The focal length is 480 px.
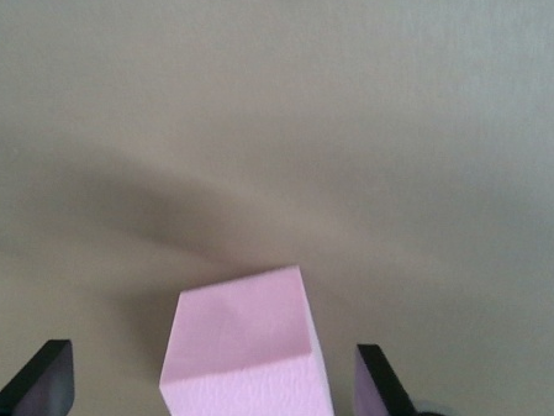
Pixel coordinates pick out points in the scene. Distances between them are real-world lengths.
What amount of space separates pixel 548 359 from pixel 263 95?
204 mm

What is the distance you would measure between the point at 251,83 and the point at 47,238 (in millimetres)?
119

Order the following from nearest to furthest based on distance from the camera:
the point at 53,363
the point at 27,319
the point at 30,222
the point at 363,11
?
the point at 53,363
the point at 363,11
the point at 30,222
the point at 27,319

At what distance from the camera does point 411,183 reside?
0.217 m

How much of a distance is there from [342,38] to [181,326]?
0.139 meters

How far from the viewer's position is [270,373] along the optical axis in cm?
17.7

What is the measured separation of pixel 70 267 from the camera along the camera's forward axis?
0.224m

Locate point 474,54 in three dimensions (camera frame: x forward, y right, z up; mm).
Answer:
(196, 80, 62)

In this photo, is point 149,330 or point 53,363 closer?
point 53,363

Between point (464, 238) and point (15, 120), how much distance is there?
0.684 feet

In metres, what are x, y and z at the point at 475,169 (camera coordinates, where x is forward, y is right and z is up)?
(0.216, 0.087, 0.017)

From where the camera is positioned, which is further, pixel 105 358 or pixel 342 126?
pixel 105 358

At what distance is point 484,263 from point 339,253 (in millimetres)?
70

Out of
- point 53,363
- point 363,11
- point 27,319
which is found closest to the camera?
point 53,363

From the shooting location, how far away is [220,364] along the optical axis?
0.182 metres

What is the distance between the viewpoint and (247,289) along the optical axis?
0.224 metres

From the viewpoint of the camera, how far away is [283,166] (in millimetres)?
210

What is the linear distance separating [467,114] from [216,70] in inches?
4.22

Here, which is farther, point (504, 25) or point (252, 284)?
point (252, 284)

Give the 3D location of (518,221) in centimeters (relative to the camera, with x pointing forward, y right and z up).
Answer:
(22.8, 11.1, -0.6)

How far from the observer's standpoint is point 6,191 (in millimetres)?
207

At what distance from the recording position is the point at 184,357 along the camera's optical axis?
190 millimetres

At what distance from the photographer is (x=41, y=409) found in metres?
0.126
